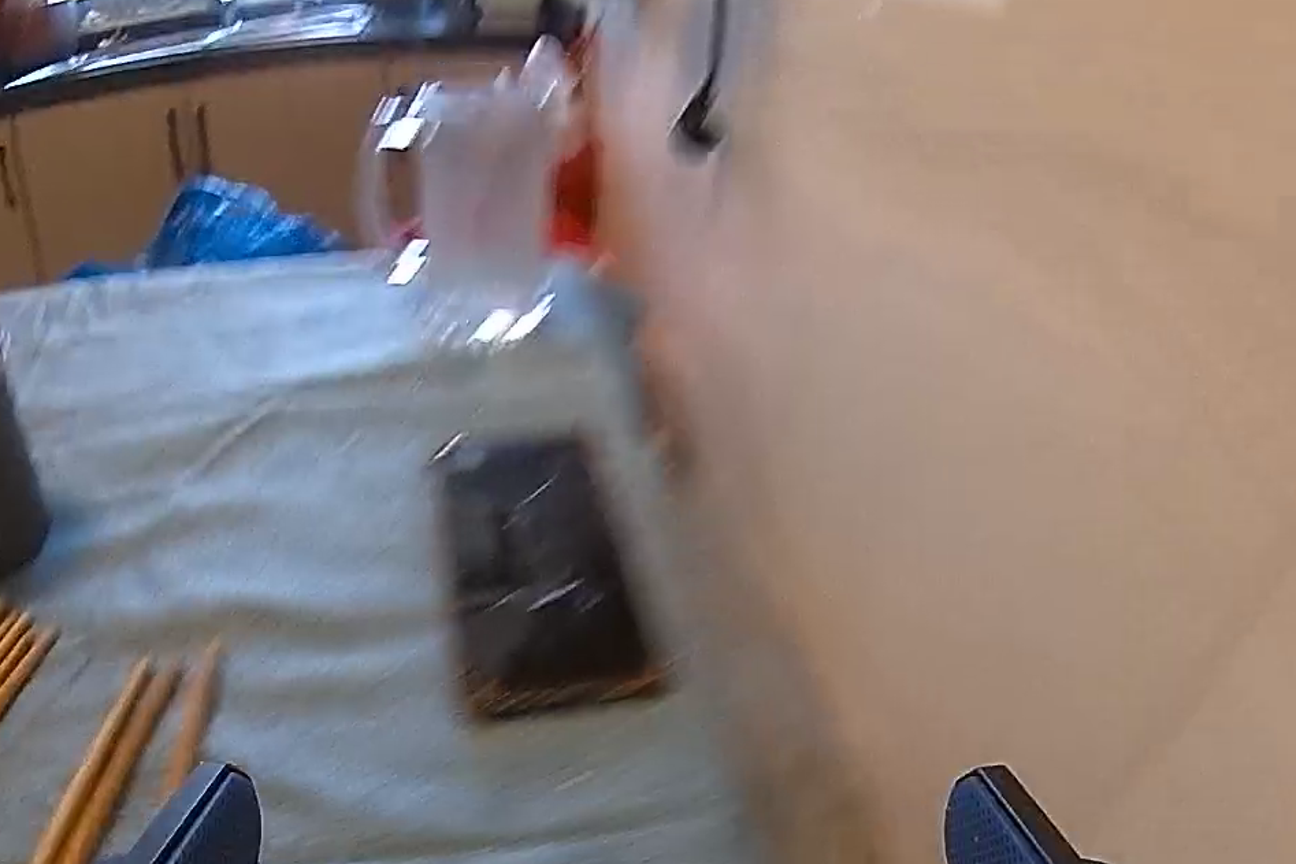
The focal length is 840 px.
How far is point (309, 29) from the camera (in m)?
1.288
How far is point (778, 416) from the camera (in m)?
0.588
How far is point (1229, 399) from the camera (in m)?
0.205
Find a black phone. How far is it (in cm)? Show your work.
Pixel: (548, 623)
Edge pixels: (454, 582), (620, 555)
Span in the image = sqrt((620 - 454)**2 + (582 - 555)**2) = 168 px
Actual span ~ 6.6 cm
Distance from the camera = focal length * actual span / span in the image = 840 * 6.6 / 168 = 33.0 cm
